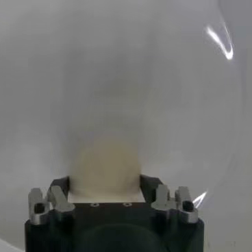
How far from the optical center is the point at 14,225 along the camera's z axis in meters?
0.206

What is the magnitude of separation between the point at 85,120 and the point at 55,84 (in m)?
0.047

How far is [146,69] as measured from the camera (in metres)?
0.250

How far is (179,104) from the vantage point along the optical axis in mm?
269

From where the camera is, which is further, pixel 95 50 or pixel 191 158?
pixel 191 158

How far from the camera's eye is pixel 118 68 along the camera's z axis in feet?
0.783

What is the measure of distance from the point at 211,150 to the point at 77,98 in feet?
0.569

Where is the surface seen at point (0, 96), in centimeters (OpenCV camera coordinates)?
(-11.6, -2.8, 19.5)

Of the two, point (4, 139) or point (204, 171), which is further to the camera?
point (204, 171)

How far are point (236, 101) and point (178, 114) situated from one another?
0.224ft

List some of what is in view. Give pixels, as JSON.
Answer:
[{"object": "bun", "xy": [105, 164]}]

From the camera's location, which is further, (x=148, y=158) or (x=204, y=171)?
(x=204, y=171)

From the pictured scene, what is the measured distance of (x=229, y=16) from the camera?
0.944 ft

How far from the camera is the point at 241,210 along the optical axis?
33.2cm

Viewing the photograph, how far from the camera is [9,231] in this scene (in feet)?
0.666

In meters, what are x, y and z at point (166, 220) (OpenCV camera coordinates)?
(0.026, 0.063, 0.153)

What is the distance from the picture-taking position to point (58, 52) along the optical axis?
8.37 inches

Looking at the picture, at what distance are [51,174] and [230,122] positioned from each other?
215 millimetres
